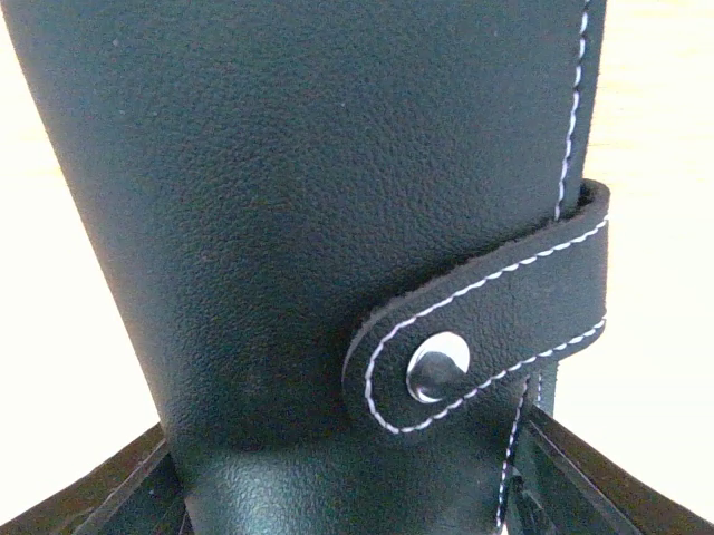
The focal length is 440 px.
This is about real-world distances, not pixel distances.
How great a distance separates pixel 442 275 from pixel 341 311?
14mm

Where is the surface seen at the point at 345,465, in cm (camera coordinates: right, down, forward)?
(-0.1, 3.0, 6.5)

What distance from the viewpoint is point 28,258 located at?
0.08 m

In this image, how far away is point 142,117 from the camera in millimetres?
46

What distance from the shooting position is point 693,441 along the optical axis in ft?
0.36

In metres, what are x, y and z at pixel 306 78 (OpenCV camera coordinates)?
(-0.005, -0.020, 0.047)

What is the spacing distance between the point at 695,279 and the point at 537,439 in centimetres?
5.2

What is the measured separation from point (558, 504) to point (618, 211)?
53 millimetres

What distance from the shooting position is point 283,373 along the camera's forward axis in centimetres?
5.8

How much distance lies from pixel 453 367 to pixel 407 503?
0.085 feet

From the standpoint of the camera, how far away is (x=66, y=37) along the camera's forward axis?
1.71 inches

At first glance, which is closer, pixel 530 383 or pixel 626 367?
pixel 530 383

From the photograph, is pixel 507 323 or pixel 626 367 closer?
pixel 507 323

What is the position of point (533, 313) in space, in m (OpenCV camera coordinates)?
(0.025, 0.007, 0.062)

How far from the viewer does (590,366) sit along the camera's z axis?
98mm

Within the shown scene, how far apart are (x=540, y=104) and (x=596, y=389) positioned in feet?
0.25

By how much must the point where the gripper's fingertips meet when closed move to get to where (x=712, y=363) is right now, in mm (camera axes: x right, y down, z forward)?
(82, -11, 5)

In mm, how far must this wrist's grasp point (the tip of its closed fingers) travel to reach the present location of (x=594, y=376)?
55

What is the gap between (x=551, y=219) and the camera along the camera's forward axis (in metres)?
0.06

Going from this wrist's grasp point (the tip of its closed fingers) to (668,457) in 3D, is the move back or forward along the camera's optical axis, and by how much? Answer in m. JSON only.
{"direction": "forward", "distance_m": 0.018}

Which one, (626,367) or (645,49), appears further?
(626,367)

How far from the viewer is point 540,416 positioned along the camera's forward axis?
0.08 metres

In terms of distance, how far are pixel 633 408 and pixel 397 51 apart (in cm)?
10.3

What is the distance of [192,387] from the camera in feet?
0.20

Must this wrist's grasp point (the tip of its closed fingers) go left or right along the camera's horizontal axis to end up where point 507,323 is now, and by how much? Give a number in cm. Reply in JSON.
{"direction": "right", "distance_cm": 2.1}
